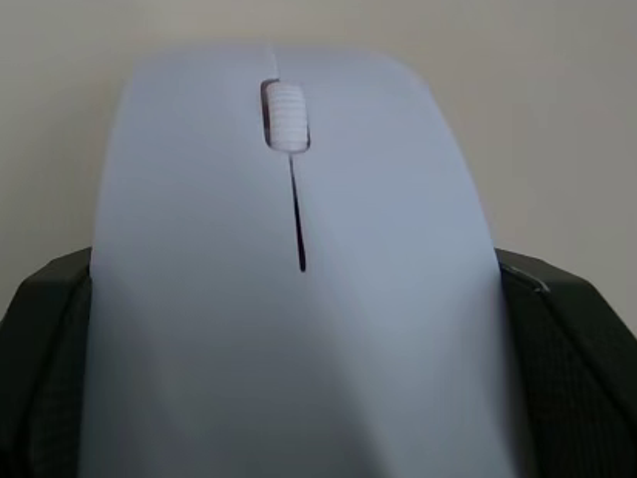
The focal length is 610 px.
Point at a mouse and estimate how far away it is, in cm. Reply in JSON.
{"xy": [304, 409], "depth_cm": 7.2}
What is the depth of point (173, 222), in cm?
8.5
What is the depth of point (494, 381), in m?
0.078
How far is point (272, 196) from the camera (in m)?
0.086
